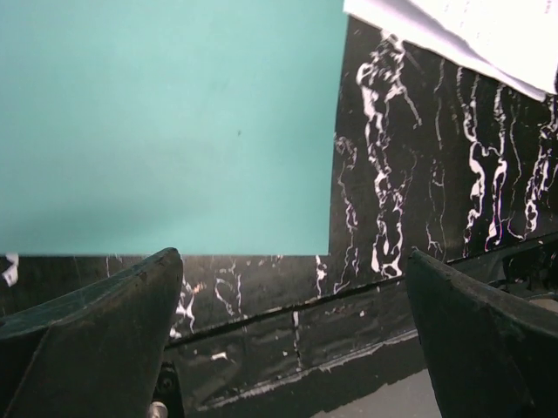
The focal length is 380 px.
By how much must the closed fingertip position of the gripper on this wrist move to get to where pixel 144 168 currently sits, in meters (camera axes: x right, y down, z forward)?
(-0.104, -0.049, 0.134)

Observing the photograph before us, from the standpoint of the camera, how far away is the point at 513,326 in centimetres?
7.4

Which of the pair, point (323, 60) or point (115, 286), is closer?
point (115, 286)

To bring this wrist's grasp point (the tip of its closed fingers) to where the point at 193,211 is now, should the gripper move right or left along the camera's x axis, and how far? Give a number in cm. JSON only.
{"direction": "left", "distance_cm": 7.2}

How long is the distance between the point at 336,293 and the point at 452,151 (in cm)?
20.2

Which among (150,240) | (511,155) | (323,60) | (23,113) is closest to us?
(23,113)

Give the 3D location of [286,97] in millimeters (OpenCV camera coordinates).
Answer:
(7, -94, 319)

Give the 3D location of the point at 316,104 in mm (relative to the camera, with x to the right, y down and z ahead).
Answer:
(34, -91, 330)

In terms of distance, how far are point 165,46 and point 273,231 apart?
166mm

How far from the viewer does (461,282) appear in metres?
0.105

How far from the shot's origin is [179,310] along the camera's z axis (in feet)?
1.008

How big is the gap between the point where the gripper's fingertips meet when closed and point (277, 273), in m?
0.193

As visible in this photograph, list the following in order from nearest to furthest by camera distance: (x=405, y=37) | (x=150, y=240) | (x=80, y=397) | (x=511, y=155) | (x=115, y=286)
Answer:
(x=80, y=397)
(x=115, y=286)
(x=150, y=240)
(x=405, y=37)
(x=511, y=155)

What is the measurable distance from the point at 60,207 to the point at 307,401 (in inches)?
11.06

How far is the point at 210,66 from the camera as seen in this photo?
292 mm

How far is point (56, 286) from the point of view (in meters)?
0.271

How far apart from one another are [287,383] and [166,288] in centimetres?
26.3

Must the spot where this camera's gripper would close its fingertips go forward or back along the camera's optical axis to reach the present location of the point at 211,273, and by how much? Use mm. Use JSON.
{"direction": "forward", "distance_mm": 165}

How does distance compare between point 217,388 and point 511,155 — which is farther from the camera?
point 511,155

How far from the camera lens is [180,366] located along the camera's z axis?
1.042ft

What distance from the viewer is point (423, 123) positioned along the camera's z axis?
38.2cm

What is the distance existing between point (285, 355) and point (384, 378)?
0.426 ft

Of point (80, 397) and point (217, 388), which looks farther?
point (217, 388)

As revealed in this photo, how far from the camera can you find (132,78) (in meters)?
0.272

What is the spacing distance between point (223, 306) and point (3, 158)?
18.9 centimetres

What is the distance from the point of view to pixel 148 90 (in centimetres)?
27.7

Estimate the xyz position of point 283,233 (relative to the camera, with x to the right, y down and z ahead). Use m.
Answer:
(0.005, 0.022, 0.335)
